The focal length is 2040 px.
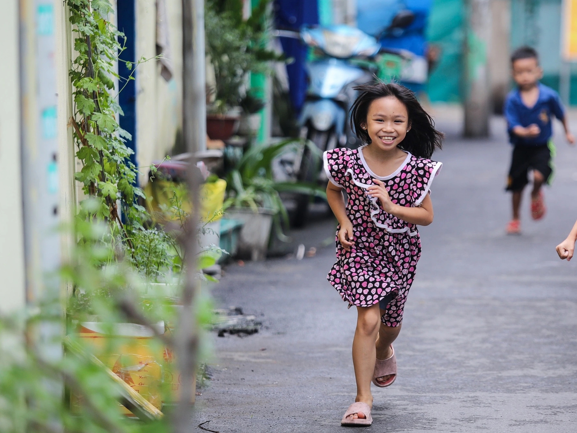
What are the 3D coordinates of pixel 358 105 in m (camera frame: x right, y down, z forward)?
(0.29, -0.46, 8.48)

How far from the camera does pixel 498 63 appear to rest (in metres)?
35.7

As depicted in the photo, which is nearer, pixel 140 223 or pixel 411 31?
pixel 140 223

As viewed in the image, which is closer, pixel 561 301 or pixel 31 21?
pixel 31 21

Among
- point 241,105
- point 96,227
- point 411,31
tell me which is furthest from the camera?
point 411,31

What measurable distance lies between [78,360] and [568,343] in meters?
5.95

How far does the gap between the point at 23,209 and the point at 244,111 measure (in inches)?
438

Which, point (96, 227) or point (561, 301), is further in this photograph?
point (561, 301)

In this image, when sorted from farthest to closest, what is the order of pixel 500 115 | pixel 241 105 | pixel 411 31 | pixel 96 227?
pixel 500 115, pixel 411 31, pixel 241 105, pixel 96 227

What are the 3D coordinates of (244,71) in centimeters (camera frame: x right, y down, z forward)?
(-34, -111, 1561)

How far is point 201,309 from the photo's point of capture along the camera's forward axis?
14.4ft

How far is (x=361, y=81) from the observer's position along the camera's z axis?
59.7 ft

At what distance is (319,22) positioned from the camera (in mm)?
21620

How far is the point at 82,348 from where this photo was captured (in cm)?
525

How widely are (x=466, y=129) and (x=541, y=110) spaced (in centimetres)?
1434

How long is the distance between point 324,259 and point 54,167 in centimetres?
912

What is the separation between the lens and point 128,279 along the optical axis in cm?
566

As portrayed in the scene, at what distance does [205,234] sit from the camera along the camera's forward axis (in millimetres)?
11122

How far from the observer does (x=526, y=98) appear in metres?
16.5

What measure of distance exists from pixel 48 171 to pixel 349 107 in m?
12.5

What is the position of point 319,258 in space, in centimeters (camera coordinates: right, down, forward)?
(22, 30, 1463)

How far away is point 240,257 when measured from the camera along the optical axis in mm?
14505

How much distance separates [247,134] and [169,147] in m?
2.53
